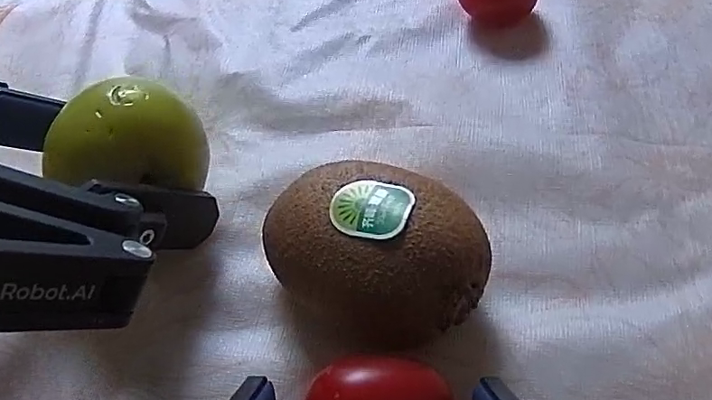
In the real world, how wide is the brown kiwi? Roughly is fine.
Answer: 60 mm
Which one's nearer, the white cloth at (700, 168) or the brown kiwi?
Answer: the brown kiwi
